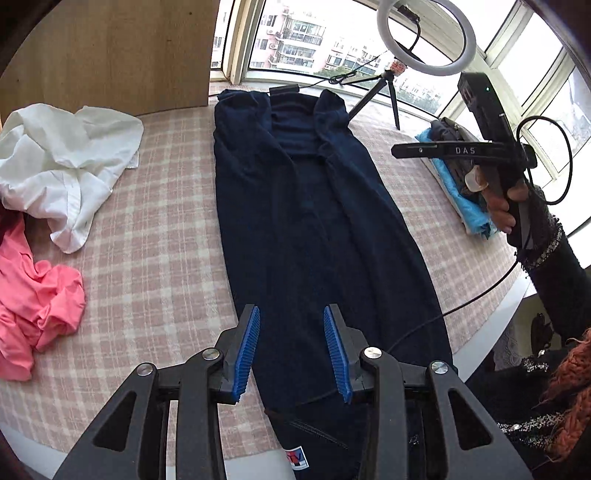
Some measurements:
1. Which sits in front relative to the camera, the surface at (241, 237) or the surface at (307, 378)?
surface at (307, 378)
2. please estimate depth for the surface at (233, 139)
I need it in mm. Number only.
332
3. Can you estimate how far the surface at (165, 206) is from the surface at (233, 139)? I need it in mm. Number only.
156
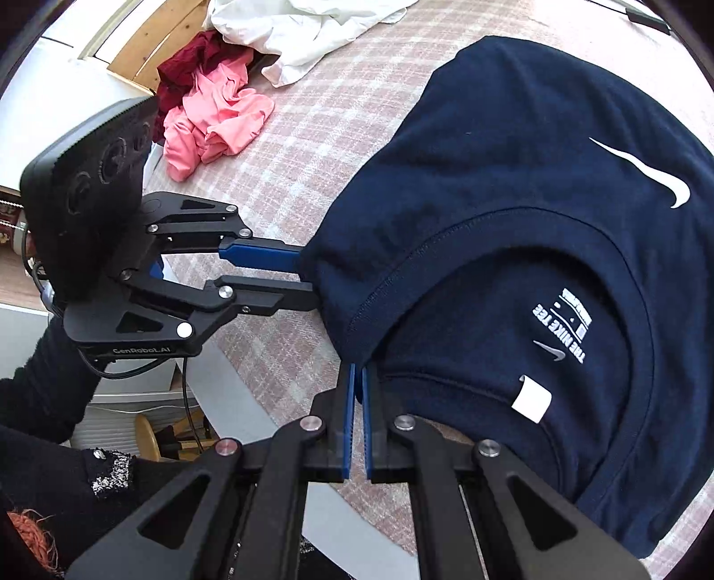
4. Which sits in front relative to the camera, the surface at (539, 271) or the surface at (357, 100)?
surface at (539, 271)
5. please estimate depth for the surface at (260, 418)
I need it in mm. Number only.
203
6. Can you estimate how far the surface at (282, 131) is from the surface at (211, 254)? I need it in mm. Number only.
156
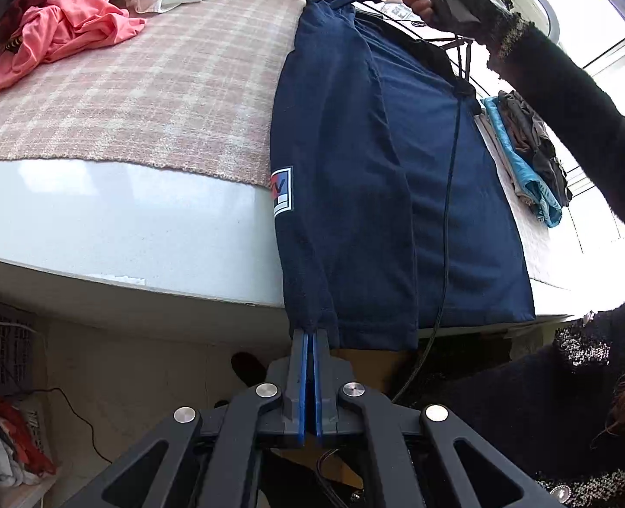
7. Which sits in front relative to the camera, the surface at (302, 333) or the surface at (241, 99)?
surface at (302, 333)
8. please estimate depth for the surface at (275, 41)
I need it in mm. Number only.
266
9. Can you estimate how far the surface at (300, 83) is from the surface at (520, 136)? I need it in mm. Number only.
541
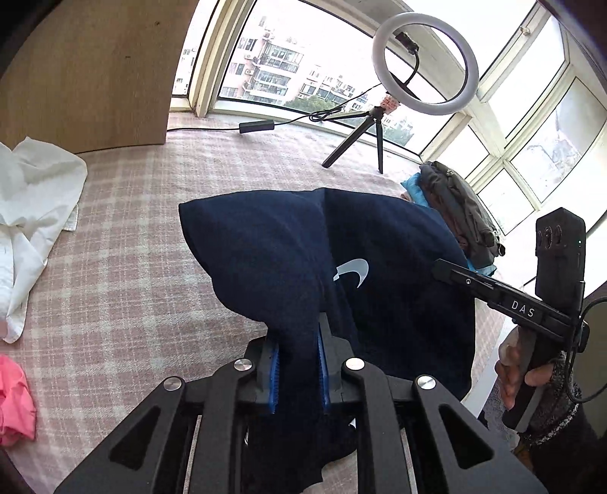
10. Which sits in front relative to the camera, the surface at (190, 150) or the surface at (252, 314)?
surface at (252, 314)
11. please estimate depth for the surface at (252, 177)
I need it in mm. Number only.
355
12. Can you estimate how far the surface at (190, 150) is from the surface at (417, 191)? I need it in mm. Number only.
492
